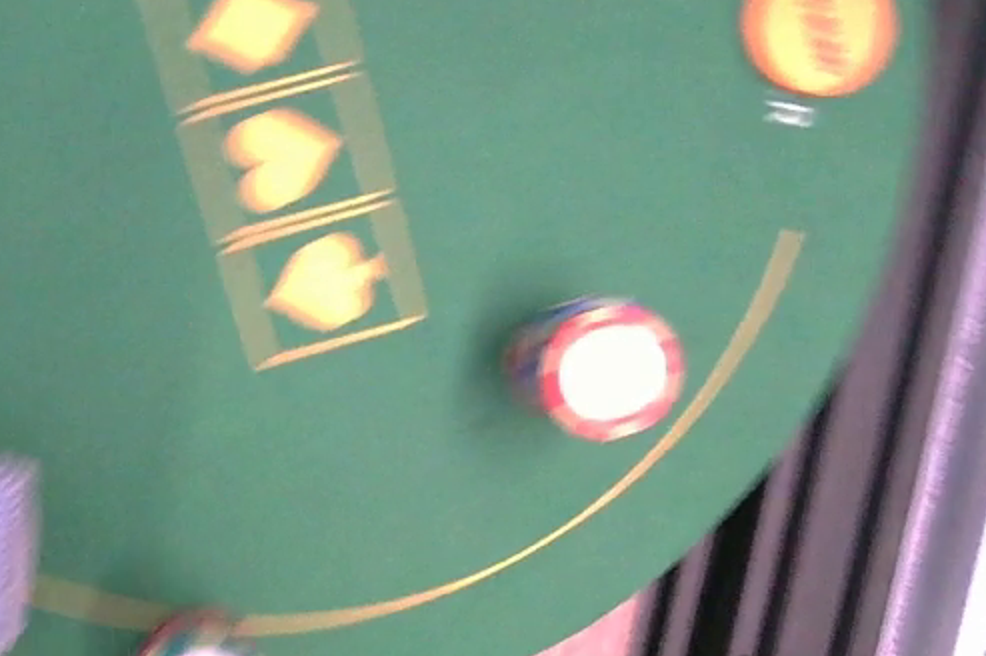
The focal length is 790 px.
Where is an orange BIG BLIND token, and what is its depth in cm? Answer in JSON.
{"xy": [821, 19], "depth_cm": 27.7}
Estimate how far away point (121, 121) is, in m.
0.264
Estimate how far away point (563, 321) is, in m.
0.241
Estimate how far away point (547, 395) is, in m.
0.237
